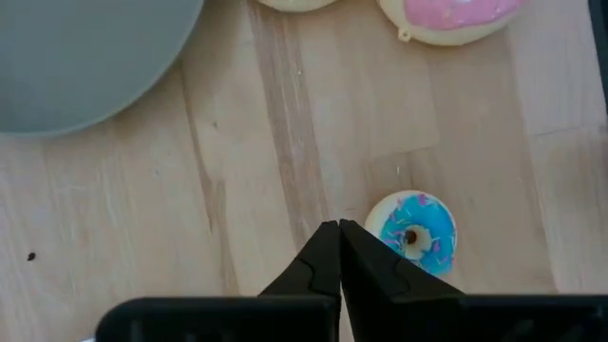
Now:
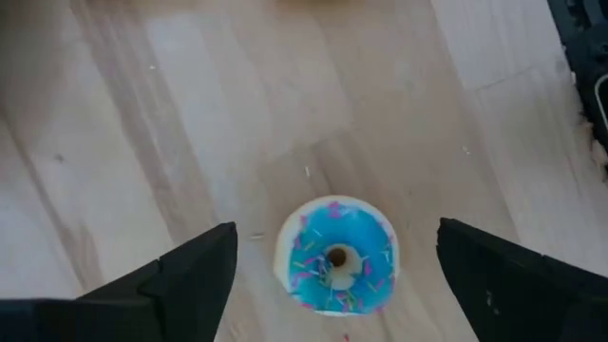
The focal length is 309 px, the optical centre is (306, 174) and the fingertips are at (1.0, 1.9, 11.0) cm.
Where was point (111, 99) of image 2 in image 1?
[263, 89]
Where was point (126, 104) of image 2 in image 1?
[274, 95]
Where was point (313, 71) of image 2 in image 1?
[415, 99]
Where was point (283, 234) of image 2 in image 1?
[376, 211]
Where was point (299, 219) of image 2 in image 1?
[396, 201]
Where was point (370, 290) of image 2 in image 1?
[436, 262]
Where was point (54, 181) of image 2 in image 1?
[207, 140]
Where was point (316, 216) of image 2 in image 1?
[410, 201]
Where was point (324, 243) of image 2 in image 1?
[410, 222]
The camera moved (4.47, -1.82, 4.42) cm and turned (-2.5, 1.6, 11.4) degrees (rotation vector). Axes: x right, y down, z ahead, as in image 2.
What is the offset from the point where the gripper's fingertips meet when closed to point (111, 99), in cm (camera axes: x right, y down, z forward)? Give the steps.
In image 1: (263, 89)
Lens distortion: small
Corrected for the turn = (263, 89) rotated by (2.5, -1.6, -11.4) degrees = (236, 85)
Shift in x = 236 - 111 = 125 px
Pixels from centre = 236 - 306 = -70 px
Depth = (focal length * move right - pixels from centre * move ahead) / shift = (309 * 4.47 - (-70) * 4.42) / 125 = (1381.23 - (-309.4)) / 125 = 1690.63 / 125 = 13.5 cm
Right of the camera = (x - centre x) * depth / focal length = (111 - 306) * 13.5 / 309 = -8.5 cm
Down from the camera = (y - centre y) * depth / focal length = (99 - 174) * 13.5 / 309 = -3.3 cm
Offset = (right, down, depth) - fingertips = (-8.5, -3.3, 13.5) - (1.0, 1.9, 11.0) = (-9.5, -5.2, 2.5) cm
Would closing now pinch that exact spot? no
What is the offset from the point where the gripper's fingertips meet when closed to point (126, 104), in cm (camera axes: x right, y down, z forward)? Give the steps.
In image 1: (274, 95)
Lens distortion: small
Corrected for the turn = (274, 95) rotated by (2.5, -1.6, -11.4) degrees = (248, 89)
Shift in x = 248 - 126 = 122 px
Pixels from centre = 248 - 306 = -58 px
Depth = (focal length * move right - pixels from centre * move ahead) / shift = (309 * 4.47 - (-58) * 4.42) / 122 = (1381.23 - (-256.36)) / 122 = 1637.59 / 122 = 13.4 cm
Right of the camera = (x - centre x) * depth / focal length = (126 - 306) * 13.4 / 309 = -7.8 cm
Down from the camera = (y - centre y) * depth / focal length = (104 - 174) * 13.4 / 309 = -3.0 cm
Offset = (right, down, depth) - fingertips = (-7.8, -3.0, 13.4) - (1.0, 1.9, 11.0) = (-8.8, -4.9, 2.4) cm
Would closing now pinch that exact spot? no
